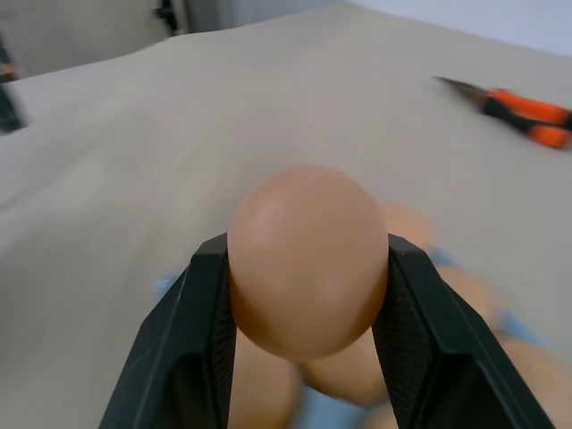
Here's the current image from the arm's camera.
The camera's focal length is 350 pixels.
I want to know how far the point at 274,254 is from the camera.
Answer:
about 71 mm
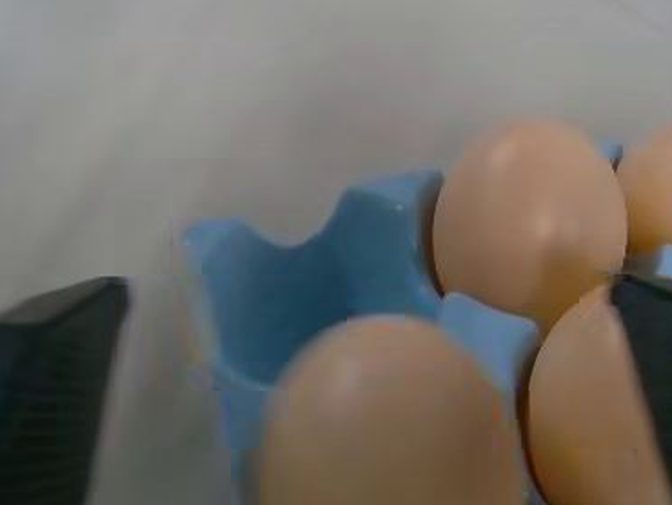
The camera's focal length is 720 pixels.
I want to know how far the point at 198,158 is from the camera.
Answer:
about 204 mm
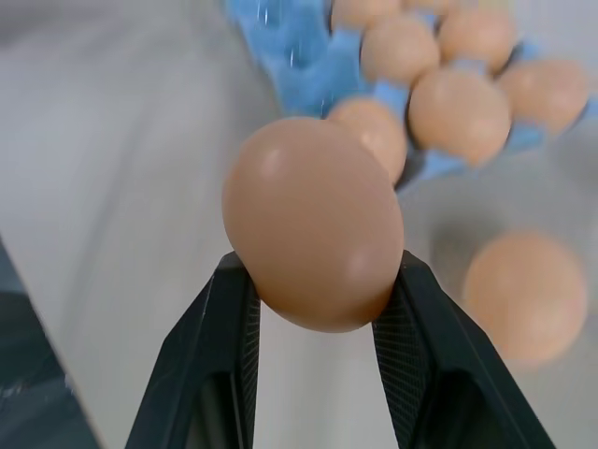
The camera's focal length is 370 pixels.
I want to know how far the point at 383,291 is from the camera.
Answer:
about 73 mm
